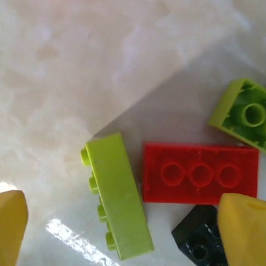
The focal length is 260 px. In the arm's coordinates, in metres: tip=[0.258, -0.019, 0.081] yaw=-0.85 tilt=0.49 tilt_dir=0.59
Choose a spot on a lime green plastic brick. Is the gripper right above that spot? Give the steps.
Lime green plastic brick: pixel (116, 196)
Going straight down, the gripper lands at: (117, 180)
Offset right in the image ~ 0.000 m
Offset up in the image ~ -0.008 m
Image right, in the arm's axes = (cos(yaw), sin(yaw)) = (cos(-0.85), sin(-0.85)) = (0.660, -0.751)
Image up, in the arm's axes = (-sin(yaw), cos(yaw)) = (0.751, 0.660)
Move = offset right * image right + offset up * image up = 0.000 * (0.660, -0.751) + (-0.008) * (0.751, 0.660) = (-0.006, -0.005) m
Goal = tip + move = (0.258, -0.019) + (-0.006, -0.005) = (0.252, -0.024) m
Distance to move = sqrt((-0.006)**2 + (-0.005)**2) = 0.008 m
Lined up (within 0.02 m)? 0.008 < 0.02, so yes
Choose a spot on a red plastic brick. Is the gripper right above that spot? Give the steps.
Red plastic brick: pixel (201, 173)
Going straight down, the gripper lands at: (117, 180)
Offset right in the image ~ 0.048 m
Offset up in the image ~ 0.000 m
Image right, in the arm's axes = (cos(yaw), sin(yaw)) = (cos(-0.85), sin(-0.85)) = (0.660, -0.751)
Image up, in the arm's axes = (-sin(yaw), cos(yaw)) = (0.751, 0.660)
Move = offset right * image right + offset up * image up = 0.048 * (0.660, -0.751) + 0.000 * (0.751, 0.660) = (0.032, -0.036) m
Goal = tip + move = (0.258, -0.019) + (0.032, -0.036) = (0.290, -0.055) m
Distance to move = sqrt(0.032**2 + (-0.036)**2) = 0.048 m
Lined up (within 0.02 m)? 0.048 >= 0.02, so no
